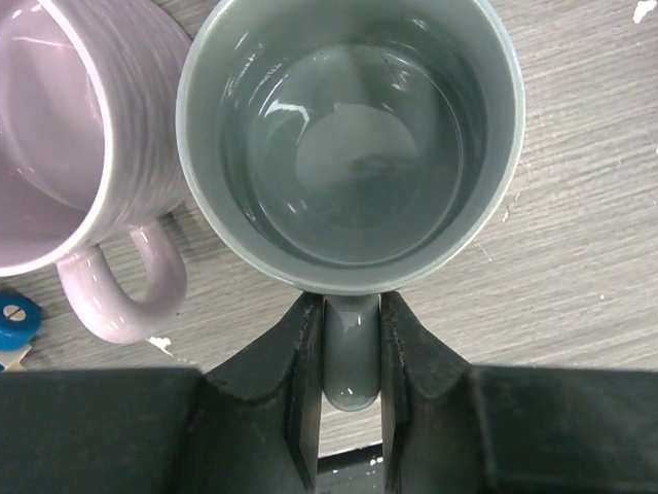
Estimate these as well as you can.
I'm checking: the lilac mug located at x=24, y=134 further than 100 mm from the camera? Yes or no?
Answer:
Yes.
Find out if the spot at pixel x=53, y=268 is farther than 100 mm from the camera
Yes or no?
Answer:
Yes.
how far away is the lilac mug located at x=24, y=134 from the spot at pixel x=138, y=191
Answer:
About 102 mm.
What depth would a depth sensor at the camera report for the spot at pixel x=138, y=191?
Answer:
About 148 mm.
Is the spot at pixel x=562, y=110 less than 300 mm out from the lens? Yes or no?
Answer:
Yes.
